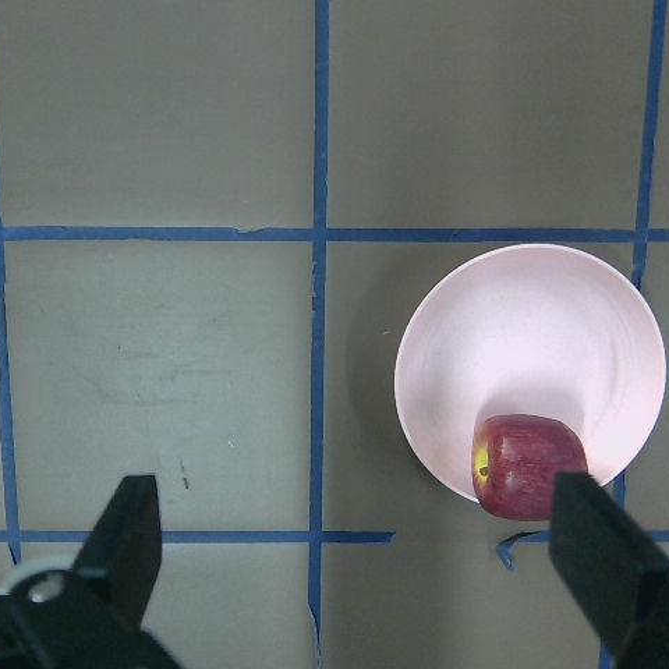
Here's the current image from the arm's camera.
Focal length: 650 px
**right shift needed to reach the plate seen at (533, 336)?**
yes

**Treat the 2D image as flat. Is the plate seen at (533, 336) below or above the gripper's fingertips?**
above

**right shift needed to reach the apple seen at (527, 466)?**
yes

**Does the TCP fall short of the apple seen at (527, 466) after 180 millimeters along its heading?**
yes

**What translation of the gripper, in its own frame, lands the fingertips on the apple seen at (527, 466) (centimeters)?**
right by 12.8 centimeters / down by 10.4 centimeters / forward by 25.7 centimeters

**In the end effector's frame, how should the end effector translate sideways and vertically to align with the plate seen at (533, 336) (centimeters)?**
right by 15.1 centimeters / down by 3.4 centimeters

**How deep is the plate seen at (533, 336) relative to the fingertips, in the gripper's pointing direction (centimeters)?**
about 33.7 centimeters

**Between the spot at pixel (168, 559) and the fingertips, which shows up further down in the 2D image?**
the spot at pixel (168, 559)

